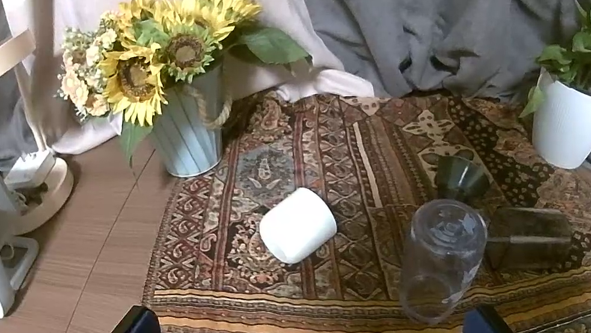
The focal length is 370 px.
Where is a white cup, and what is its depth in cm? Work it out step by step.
Position in the image: (297, 224)
Opposite edges: (268, 249), (326, 204)
Size in pixels = sqrt((326 - 268)^2 + (249 - 204)^2) = 73 px
Physical size: about 7.9 cm
Depth = focal length * physical size / size in pixels = 370 * 7.9 / 73 = 40.0 cm
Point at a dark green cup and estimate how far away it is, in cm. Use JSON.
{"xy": [460, 175], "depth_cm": 43.5}
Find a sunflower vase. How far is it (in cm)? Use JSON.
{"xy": [189, 126], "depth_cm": 47.7}
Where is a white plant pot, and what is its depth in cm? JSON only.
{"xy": [571, 126], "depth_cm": 45.1}
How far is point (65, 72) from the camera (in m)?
0.35
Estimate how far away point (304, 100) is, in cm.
66.1
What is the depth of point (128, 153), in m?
0.40
